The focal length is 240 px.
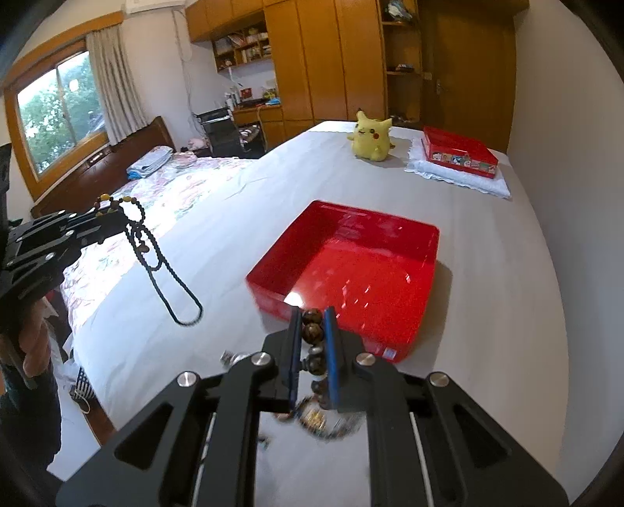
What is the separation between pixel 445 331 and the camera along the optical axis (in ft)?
1.007

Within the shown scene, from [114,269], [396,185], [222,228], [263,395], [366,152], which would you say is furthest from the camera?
[114,269]

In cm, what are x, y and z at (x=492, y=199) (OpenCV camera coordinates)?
(51.8, -16.5, 53.9)

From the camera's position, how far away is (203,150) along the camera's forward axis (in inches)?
93.14

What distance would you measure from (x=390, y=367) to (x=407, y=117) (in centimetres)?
250.6

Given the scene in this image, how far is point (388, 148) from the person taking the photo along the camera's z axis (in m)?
0.694

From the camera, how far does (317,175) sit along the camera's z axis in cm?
68.7

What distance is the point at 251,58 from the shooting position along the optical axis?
86.26 inches

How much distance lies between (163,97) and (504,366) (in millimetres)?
3333

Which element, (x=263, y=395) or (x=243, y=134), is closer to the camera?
(x=263, y=395)

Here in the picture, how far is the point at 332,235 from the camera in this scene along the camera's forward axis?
48.5cm

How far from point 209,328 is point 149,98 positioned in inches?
114.06

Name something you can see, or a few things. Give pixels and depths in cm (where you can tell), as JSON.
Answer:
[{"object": "brown wooden bead bracelet", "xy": [312, 332]}, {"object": "empty red tray", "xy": [362, 265], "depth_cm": 42.1}]

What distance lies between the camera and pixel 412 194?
0.569 meters

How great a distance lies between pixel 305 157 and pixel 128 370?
0.806m

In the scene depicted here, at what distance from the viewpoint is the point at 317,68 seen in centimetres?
173.0

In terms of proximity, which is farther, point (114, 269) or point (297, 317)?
point (114, 269)

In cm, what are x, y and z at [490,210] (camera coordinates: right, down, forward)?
(46.6, -12.1, 50.1)
